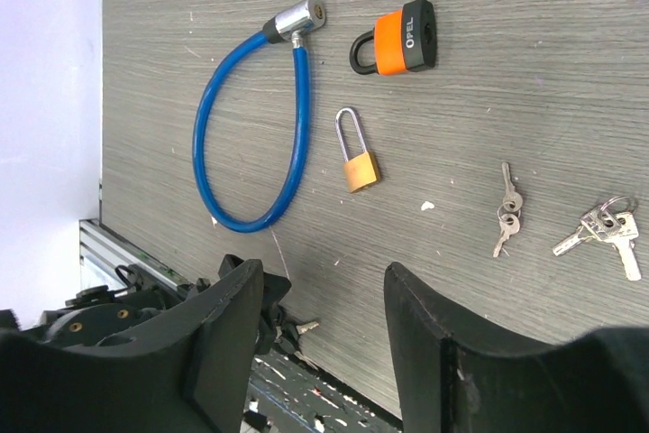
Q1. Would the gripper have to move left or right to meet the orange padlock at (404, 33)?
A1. Right

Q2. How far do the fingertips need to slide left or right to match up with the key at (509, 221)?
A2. 128 millimetres to the right

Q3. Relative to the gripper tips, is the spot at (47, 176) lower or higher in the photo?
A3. Higher

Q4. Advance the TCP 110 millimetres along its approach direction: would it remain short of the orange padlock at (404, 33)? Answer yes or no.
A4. Yes

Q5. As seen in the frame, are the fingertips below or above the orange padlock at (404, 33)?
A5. Below

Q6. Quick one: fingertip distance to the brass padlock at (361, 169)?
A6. 189 millimetres

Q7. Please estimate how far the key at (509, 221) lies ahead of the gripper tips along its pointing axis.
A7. 89 millimetres

